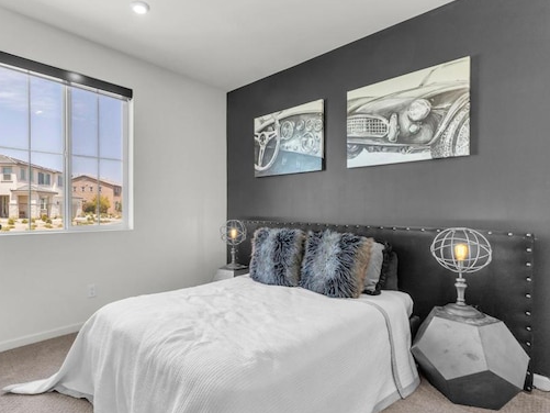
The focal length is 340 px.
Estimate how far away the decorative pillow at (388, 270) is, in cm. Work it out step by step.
Edge pixels: (390, 251), (389, 290)
True span ~ 29.0 cm
Apparent span = sqrt((390 - 389)**2 + (290 - 251)**2) = 39 px
Depth = focal length * true span / apparent span = 340 * 29.0 / 39 = 252.8 cm
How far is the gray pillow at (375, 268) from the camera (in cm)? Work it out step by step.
Edge pixels: (378, 242), (369, 294)
True span ~ 37.4 cm
Apparent span = sqrt((378 - 369)**2 + (294 - 242)**2) = 53 px
Depth = focal length * true span / apparent span = 340 * 37.4 / 53 = 239.9 cm
